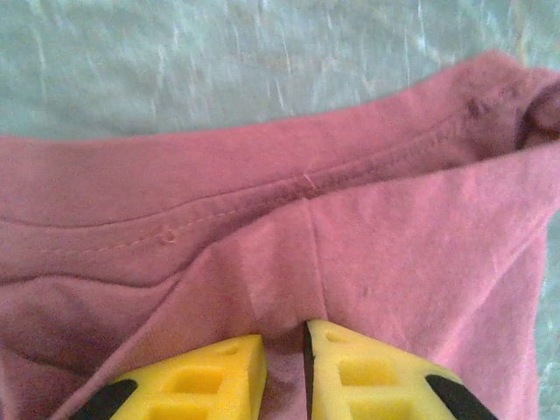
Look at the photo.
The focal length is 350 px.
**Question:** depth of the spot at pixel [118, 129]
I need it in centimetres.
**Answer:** 7.7 cm

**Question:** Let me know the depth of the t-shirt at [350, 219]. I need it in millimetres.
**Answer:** 99 mm

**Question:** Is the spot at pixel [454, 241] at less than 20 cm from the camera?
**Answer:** yes

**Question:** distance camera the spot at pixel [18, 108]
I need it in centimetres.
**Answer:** 7.1 cm

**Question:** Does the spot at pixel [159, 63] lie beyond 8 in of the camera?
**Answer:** no

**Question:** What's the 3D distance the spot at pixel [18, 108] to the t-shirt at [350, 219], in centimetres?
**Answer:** 8.4 cm

